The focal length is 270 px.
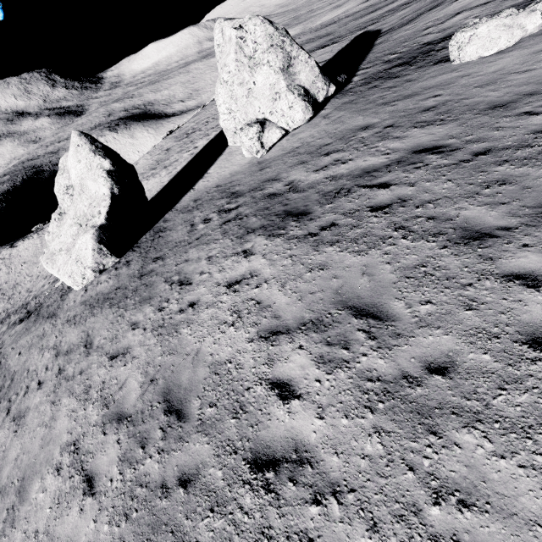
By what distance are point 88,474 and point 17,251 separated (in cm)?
5472

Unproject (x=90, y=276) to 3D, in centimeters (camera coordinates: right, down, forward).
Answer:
(-916, 28, 1373)

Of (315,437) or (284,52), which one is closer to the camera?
(315,437)

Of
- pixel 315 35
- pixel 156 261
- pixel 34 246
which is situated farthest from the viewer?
pixel 315 35

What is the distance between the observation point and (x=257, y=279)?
264 inches

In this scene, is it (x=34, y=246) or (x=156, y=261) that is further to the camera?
(x=34, y=246)

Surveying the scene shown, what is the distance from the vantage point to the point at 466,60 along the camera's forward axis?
11.4m

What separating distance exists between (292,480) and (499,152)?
804 cm

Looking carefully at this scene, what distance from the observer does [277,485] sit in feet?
11.9

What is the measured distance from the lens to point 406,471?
316 centimetres

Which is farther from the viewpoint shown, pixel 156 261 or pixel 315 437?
pixel 156 261

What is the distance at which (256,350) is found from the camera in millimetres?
5324

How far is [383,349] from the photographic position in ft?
13.9

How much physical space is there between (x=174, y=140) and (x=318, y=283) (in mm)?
40044

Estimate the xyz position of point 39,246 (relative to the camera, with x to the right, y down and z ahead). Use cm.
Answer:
(-3526, -367, 4125)

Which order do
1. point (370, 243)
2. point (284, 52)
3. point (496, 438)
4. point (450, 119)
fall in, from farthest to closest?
point (284, 52) → point (450, 119) → point (370, 243) → point (496, 438)

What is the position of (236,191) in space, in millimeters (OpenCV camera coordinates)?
(-1613, -3723, 12742)

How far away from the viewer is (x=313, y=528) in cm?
316

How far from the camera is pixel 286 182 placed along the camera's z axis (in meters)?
10.6

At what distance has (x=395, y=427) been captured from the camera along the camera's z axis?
349cm

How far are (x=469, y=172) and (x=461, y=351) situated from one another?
15.3 feet

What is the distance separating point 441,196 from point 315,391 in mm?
5139

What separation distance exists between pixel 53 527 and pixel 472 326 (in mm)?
7814
